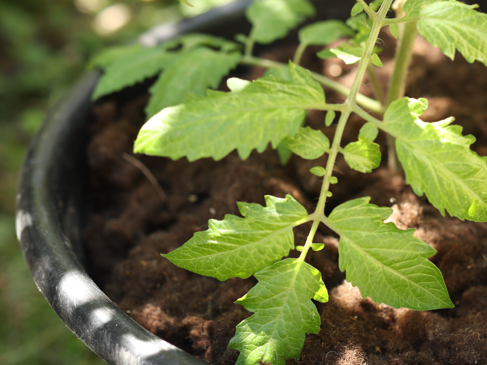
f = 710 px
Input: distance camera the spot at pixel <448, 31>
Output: The depth is 273 mm.
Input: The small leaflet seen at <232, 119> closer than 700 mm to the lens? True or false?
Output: true
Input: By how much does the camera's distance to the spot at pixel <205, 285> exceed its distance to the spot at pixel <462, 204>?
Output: It's 66 mm farther away.
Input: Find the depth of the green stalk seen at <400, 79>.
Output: Looks like 357 mm.
